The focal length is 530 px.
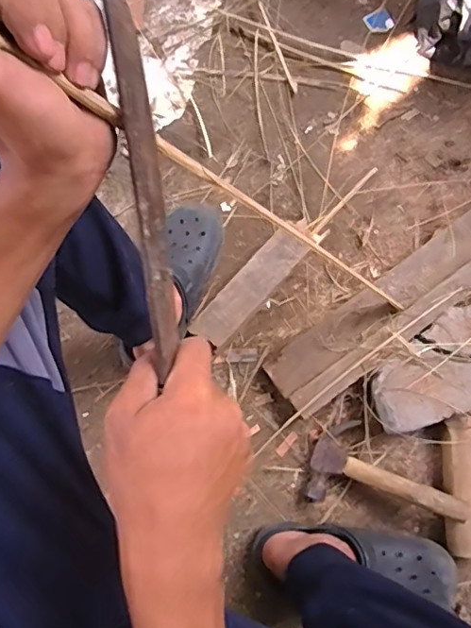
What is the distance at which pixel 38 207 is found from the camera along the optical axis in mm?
277

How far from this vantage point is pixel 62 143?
10.03 inches

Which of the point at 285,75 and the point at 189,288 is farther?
the point at 285,75

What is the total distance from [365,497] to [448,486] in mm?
123

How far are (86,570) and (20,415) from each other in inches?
5.15

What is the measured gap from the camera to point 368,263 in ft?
2.751

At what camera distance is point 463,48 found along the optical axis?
32.42 inches

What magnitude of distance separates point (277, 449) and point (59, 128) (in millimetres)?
642

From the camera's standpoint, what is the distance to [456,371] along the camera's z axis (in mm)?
744

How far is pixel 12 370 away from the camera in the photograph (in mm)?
402

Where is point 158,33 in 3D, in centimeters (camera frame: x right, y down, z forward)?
(-13.7, -49.8, 92.2)

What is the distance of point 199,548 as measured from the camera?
11.44 inches

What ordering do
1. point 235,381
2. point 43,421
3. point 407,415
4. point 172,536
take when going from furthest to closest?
point 235,381, point 407,415, point 43,421, point 172,536

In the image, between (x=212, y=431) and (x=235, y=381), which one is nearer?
(x=212, y=431)

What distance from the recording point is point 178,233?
815 millimetres

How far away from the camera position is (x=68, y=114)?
0.817 feet

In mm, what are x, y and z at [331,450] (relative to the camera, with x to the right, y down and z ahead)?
(141, 199, 779)

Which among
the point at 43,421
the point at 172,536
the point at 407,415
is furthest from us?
the point at 407,415

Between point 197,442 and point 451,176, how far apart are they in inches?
29.23

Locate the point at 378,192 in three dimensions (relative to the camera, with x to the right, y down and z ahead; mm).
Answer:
(234, -199, 850)

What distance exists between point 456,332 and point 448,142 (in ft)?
1.115

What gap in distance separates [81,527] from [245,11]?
2.775ft
